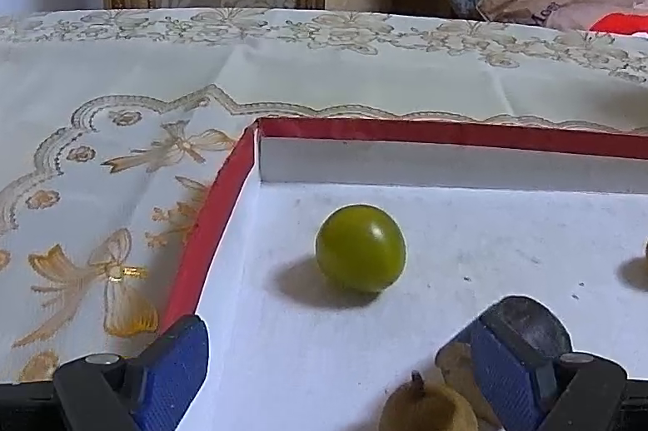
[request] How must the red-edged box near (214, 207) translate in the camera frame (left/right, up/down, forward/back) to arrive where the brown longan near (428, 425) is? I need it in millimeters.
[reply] 74mm to the right, 57mm down, 81mm back
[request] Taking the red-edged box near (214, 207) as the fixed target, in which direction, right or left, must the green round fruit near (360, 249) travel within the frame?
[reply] left
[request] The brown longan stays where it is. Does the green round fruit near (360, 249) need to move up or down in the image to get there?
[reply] down
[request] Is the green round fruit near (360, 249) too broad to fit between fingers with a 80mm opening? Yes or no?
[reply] no
